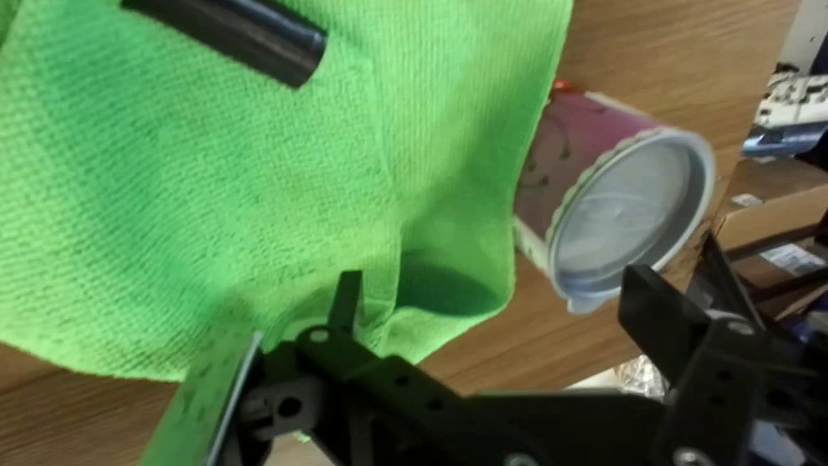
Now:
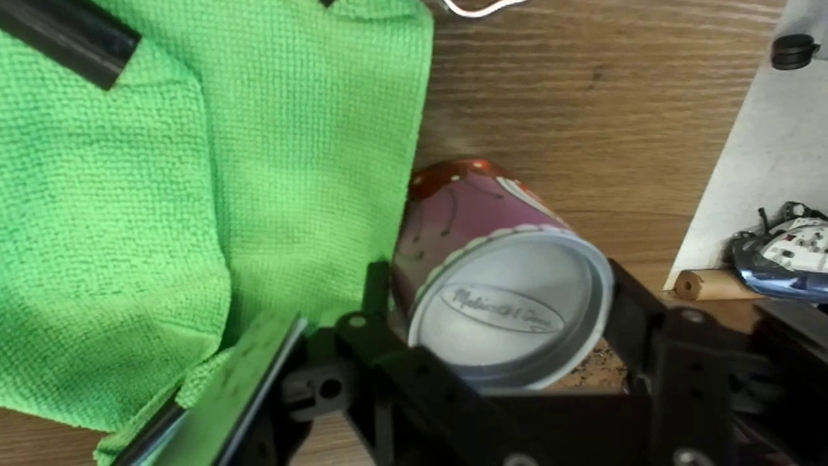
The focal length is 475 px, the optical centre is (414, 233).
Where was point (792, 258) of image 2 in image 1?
[770, 115]
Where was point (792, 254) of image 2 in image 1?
[769, 111]
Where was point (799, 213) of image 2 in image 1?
[775, 70]
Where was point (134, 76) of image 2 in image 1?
[324, 70]
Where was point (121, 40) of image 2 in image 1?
[313, 38]
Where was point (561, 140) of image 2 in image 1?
[659, 48]
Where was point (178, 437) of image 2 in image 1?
on the gripper
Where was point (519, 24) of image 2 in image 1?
out of view
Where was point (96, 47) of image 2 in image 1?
[300, 50]
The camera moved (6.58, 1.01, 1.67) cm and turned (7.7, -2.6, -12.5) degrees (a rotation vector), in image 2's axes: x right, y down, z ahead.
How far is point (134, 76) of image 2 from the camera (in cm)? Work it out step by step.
Match in image 1: (324, 70)
Lens distortion: small
With the camera's turn undone = (324, 70) rotated by (-7.7, 2.6, 12.5) degrees = (378, 126)
Disparity in x = 378 − 134 = 244 px
Pixels from centre = 378 − 414 = -36 px
Depth = (focal length × move right − pixels from centre × move ahead) ÷ disparity = (475 × 6.58 − (-36) × 1.67) ÷ 244 = (3125.5 − (-60.12)) ÷ 244 = 3185.62 ÷ 244 = 13.1 cm
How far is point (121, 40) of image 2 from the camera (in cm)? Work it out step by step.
Match in image 1: (313, 38)
Lens distortion: small
With the camera's turn undone = (313, 38) rotated by (-7.7, 2.6, 12.5) degrees = (375, 96)
Disparity in x = 375 − 121 = 254 px
Pixels from centre = 375 − 414 = -39 px
Depth = (focal length × move right − pixels from centre × move ahead) ÷ disparity = (475 × 6.58 − (-39) × 1.67) ÷ 254 = (3125.5 − (-65.13)) ÷ 254 = 3190.63 ÷ 254 = 12.6 cm
